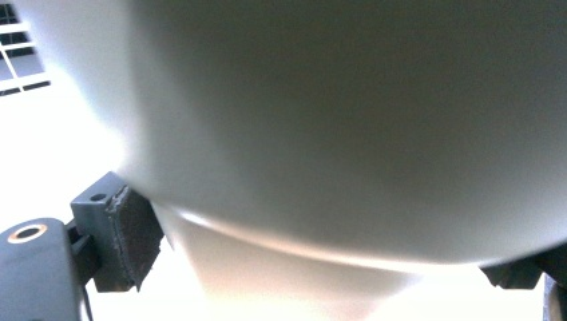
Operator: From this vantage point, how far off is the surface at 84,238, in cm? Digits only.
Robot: 6.9
